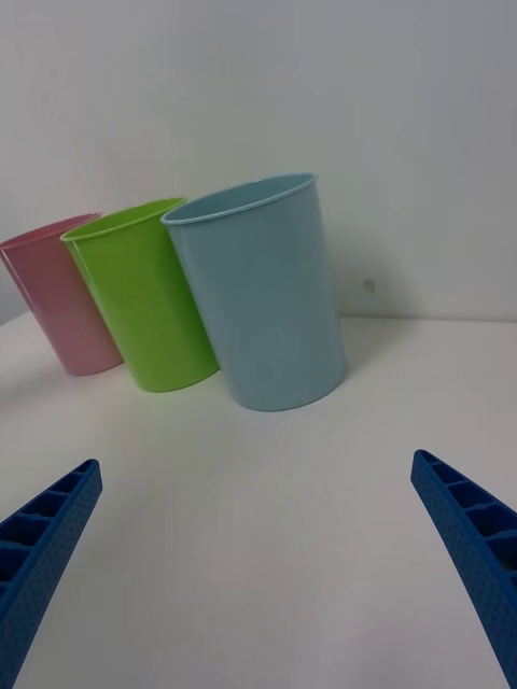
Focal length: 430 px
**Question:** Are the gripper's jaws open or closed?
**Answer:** Open

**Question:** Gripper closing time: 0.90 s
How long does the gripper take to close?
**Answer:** 0.90 s

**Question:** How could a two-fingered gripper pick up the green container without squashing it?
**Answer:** Gently pinch its rim

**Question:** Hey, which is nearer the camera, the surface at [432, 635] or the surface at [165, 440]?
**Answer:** Checking the surface at [432, 635] against the surface at [165, 440], the one with less depth is the surface at [432, 635].

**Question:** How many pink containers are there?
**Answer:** One

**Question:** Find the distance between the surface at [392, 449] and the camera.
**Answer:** The range from the camera to the surface at [392, 449] is 374 millimeters.

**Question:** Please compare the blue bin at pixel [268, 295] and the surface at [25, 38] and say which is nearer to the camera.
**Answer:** For the blue bin at pixel [268, 295] versus the surface at [25, 38], closer to the camera is the blue bin at pixel [268, 295].

